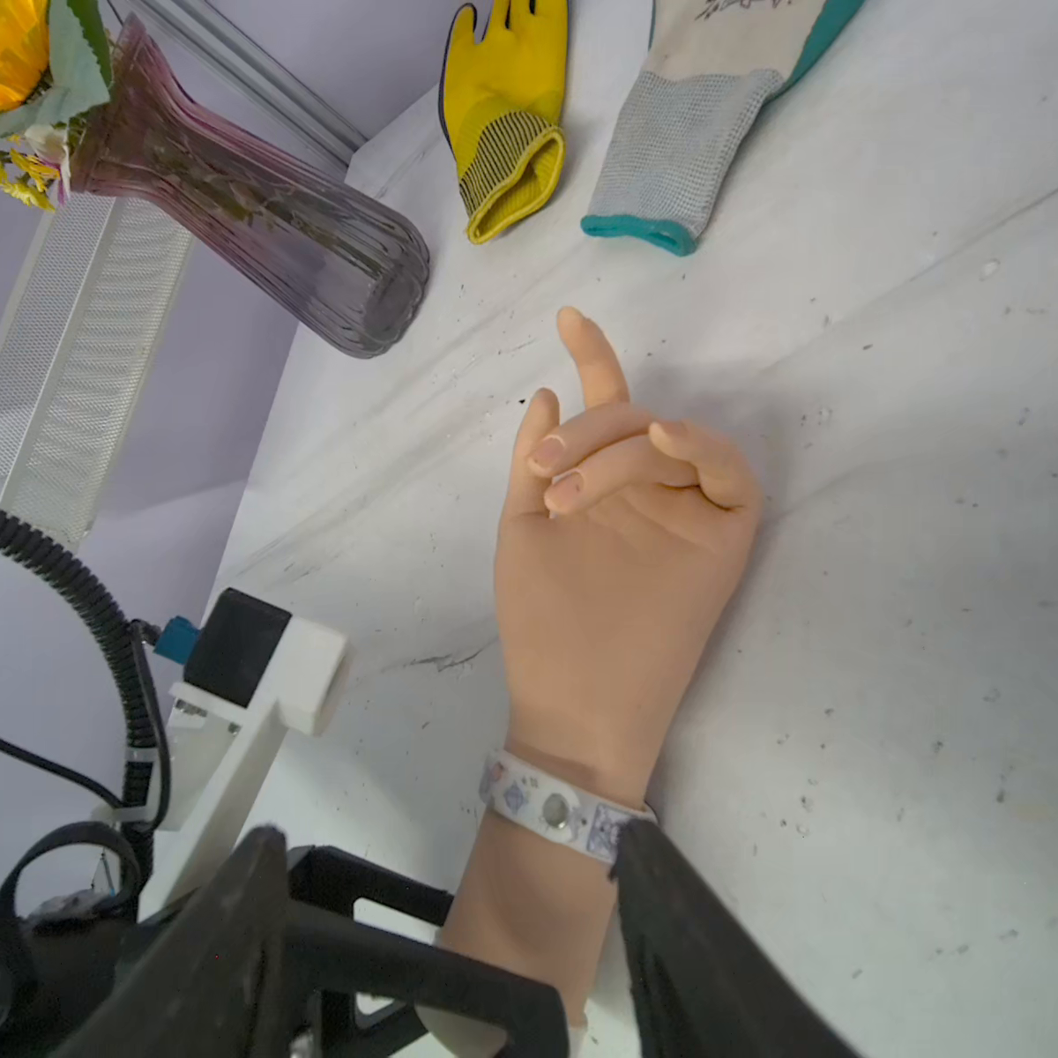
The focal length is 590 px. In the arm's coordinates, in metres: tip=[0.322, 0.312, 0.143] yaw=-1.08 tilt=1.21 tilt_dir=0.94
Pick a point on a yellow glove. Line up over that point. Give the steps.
Yellow glove: pixel (504, 75)
Spot straight below the gripper: (784, 876)
Gap right in the picture: about -0.041 m
Gap up in the picture: about 0.423 m
Picture right, in the arm's axes = (cos(yaw), sin(yaw)) = (cos(-1.08), sin(-1.08)) = (0.471, -0.882)
Picture up, in the arm's axes = (-sin(yaw), cos(yaw)) = (0.882, 0.471)
Move = gap right * picture right + gap up * picture up = -0.041 * (0.471, -0.882) + 0.423 * (0.882, 0.471) = (0.354, 0.235) m
New position = tip + move = (0.322, 0.312) + (0.354, 0.235) = (0.676, 0.547) m
Length of the move = sqrt(0.354^2 + 0.235^2) = 0.425 m
Already lined up (within 0.02 m)? 0.425 >= 0.02, so no
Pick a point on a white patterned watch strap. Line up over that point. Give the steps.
White patterned watch strap: pixel (563, 813)
Spot straight below the gripper: (784, 876)
Gap right in the picture: about -0.042 m
Gap up in the picture: about 0.015 m
Picture right, in the arm's axes = (cos(yaw), sin(yaw)) = (cos(-1.08), sin(-1.08)) = (0.471, -0.882)
Picture up, in the arm's axes = (-sin(yaw), cos(yaw)) = (0.882, 0.471)
Move = gap right * picture right + gap up * picture up = -0.042 * (0.471, -0.882) + 0.015 * (0.882, 0.471) = (-0.007, 0.044) m
New position = tip + move = (0.322, 0.312) + (-0.007, 0.044) = (0.315, 0.356) m
Length of the move = sqrt((-0.007)^2 + 0.044^2) = 0.045 m
Already lined up (within 0.02 m)? 0.045 >= 0.02, so no
